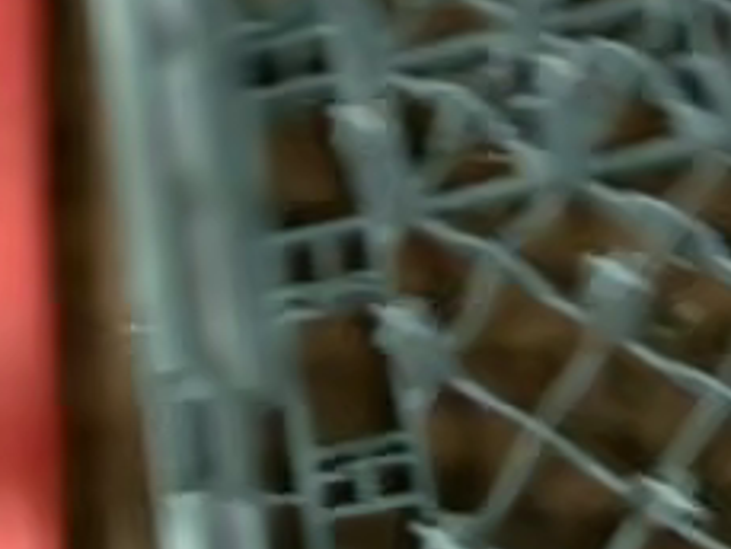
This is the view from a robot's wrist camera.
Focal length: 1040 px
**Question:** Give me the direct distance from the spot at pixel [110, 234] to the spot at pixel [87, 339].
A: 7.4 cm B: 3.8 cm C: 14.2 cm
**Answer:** B

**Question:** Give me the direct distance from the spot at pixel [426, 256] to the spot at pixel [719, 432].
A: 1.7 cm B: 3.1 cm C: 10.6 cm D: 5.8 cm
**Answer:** C

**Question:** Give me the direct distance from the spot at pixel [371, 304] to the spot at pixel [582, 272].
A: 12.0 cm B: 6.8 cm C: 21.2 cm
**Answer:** B

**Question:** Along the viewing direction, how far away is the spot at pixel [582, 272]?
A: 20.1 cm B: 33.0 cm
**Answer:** B

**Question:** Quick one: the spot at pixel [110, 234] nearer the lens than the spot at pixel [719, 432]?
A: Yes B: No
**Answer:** B

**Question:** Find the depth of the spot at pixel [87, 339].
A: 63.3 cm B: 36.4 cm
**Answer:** B

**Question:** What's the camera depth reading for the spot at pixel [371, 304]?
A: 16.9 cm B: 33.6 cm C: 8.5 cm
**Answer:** B

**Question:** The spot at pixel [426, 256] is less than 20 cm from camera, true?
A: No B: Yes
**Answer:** A

